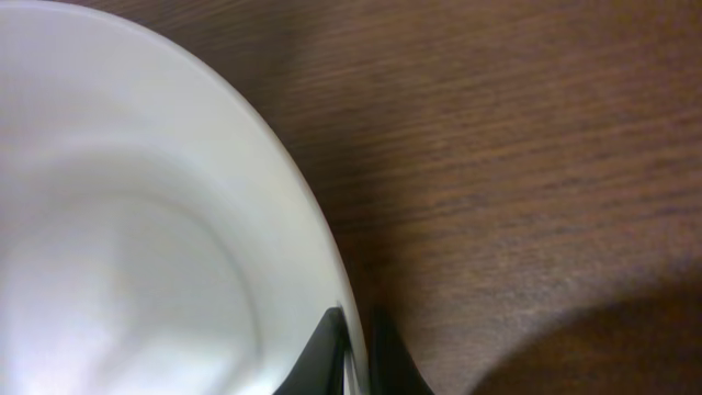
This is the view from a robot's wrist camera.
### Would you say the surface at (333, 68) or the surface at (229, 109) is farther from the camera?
The surface at (333, 68)

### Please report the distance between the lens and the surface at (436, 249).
113 mm

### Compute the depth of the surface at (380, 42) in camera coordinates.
124 mm

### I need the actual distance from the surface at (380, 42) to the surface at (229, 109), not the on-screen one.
58 mm

